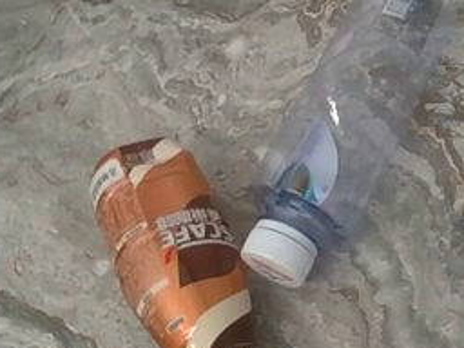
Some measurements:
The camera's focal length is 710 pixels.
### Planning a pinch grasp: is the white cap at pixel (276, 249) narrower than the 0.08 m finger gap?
yes

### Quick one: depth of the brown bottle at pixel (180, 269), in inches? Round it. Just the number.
12

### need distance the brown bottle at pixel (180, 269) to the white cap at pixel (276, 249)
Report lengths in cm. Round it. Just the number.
4

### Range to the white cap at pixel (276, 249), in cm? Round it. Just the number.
31

